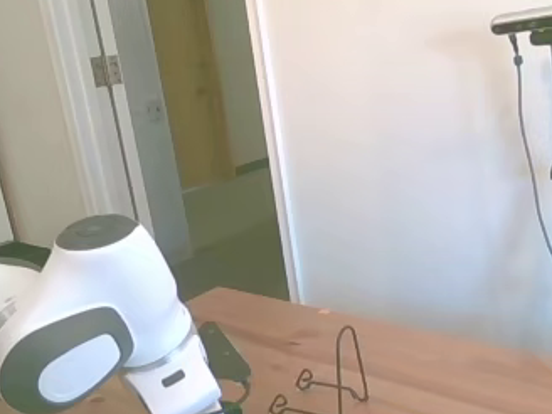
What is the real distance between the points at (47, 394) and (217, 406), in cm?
15.2
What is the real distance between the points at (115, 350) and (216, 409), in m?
0.114
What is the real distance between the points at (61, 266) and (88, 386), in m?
0.104
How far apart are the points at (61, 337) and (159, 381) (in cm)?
11.3
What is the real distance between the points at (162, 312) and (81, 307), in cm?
7.4
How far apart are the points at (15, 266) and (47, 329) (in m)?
0.131
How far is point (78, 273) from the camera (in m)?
0.552
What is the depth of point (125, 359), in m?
0.576
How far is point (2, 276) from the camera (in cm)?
61.2
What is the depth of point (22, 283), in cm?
60.4
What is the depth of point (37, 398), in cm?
53.4
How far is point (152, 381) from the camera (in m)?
0.614
